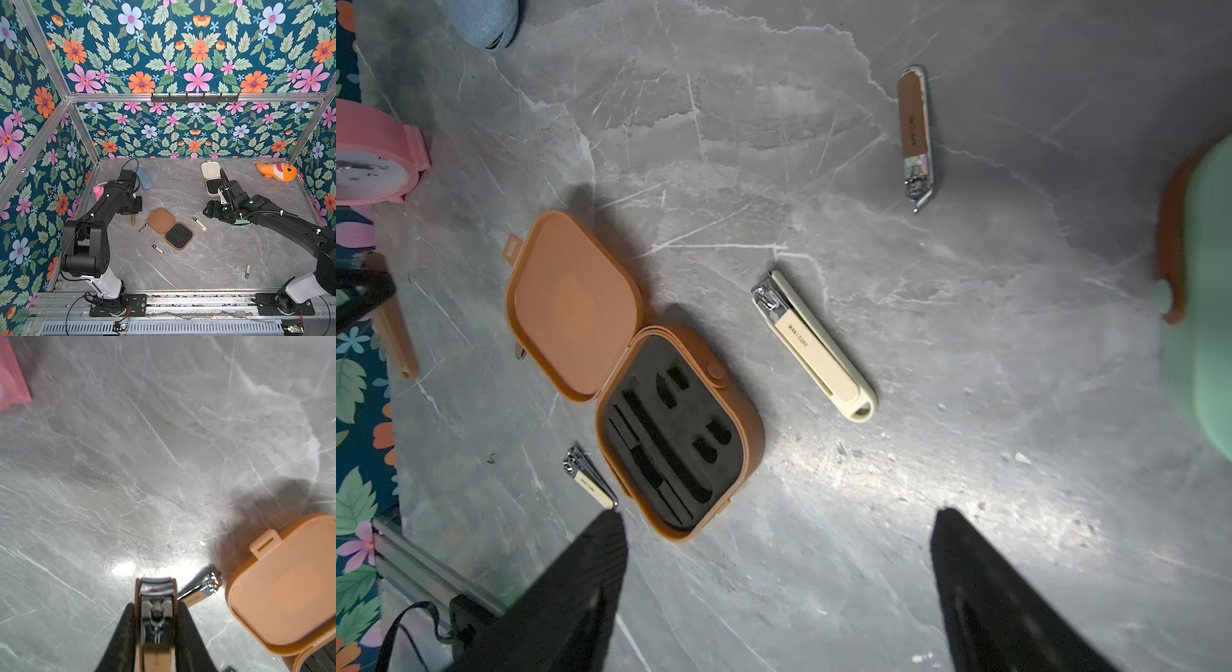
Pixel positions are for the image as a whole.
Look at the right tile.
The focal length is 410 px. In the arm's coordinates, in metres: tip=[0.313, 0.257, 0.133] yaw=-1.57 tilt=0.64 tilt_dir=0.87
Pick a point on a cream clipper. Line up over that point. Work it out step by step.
Cream clipper: at (814, 344)
Spot straight below the gripper: (880, 400)
Error right in the picture ≈ -0.030 m
Error up in the picture ≈ 0.025 m
Picture right, in the arm's axes = (cos(yaw), sin(yaw)) = (cos(-1.57), sin(-1.57)) = (0.001, -1.000)
Picture up, in the arm's axes = (-sin(yaw), cos(yaw)) = (1.000, 0.001)
Move = error right * picture right + error up * picture up = -0.030 * (0.001, -1.000) + 0.025 * (1.000, 0.001) = (0.025, 0.030) m
New position = tip + move = (0.313, 0.257) + (0.025, 0.030) = (0.338, 0.287) m
Length of the move = sqrt(0.025^2 + 0.030^2) = 0.039 m
Lined up before the move (within 0.02 m)? 0.039 >= 0.02, so no
